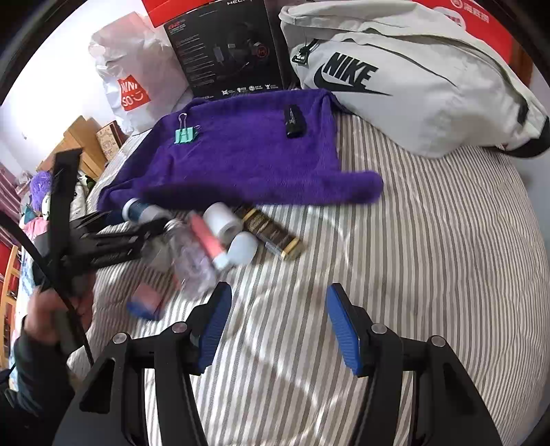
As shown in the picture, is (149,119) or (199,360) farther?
(149,119)

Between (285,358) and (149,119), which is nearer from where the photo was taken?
(285,358)

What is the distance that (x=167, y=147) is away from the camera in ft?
1.086

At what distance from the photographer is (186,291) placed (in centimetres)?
17.1

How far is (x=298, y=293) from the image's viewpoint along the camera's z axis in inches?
6.87

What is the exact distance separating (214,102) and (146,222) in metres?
0.254

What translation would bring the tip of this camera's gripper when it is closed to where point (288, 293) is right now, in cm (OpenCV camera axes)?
(0.7, 1.5, 4.7)

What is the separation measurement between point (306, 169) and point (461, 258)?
0.198 metres

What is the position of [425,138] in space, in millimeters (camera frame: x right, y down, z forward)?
(179, -116, 194)

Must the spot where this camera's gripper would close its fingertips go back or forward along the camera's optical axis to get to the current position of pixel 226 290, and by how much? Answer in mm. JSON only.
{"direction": "back", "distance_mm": 19}

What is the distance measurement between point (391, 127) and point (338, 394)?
0.301 meters

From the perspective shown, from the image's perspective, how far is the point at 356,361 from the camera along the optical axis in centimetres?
6.3

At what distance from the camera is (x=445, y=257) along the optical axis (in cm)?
16.0

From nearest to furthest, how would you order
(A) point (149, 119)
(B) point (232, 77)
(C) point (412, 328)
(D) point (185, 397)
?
1. (D) point (185, 397)
2. (C) point (412, 328)
3. (B) point (232, 77)
4. (A) point (149, 119)

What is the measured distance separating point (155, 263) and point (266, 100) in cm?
29.5

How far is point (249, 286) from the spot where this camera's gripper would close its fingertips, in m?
0.064

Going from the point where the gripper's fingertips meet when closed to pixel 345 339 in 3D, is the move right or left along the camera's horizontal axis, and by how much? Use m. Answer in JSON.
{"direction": "right", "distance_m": 0.027}

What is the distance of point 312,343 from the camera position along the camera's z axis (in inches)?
5.96

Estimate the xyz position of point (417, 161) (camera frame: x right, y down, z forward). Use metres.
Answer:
(0.181, -0.095, 0.224)

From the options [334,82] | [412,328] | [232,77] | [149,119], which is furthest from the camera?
[149,119]

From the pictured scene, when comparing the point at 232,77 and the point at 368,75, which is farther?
the point at 232,77

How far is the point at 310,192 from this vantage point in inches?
7.27

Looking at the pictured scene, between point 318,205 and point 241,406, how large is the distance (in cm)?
20.5

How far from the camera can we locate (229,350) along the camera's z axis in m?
0.158

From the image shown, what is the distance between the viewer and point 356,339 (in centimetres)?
7.1

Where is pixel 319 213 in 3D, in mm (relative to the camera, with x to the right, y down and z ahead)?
(39, -19, 208)

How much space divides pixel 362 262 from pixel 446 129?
0.188m
